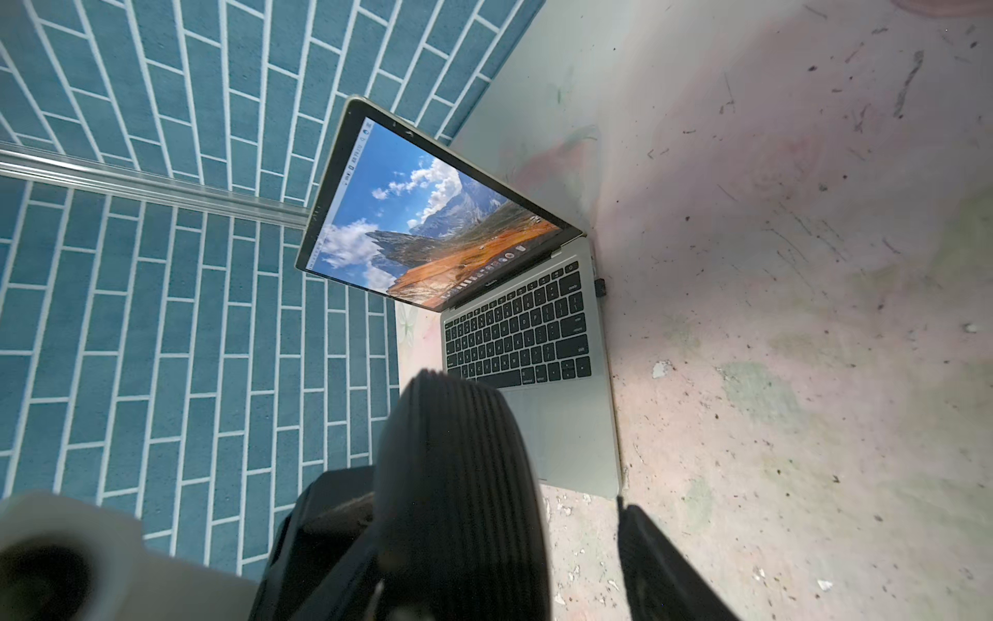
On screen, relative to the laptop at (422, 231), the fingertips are lower.
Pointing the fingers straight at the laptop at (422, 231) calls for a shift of 3 inches left and 0 inches up.
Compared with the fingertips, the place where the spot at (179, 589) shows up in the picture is lower.
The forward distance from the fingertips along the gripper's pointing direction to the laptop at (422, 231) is 11 inches.
